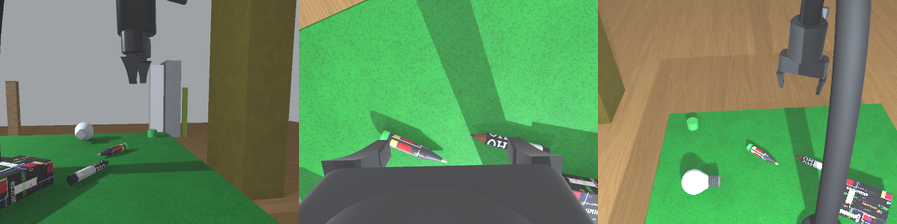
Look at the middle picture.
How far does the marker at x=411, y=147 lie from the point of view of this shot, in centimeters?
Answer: approximately 33.3 cm
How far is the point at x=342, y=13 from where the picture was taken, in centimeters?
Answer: approximately 30.5 cm
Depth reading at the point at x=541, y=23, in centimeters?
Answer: approximately 28.4 cm
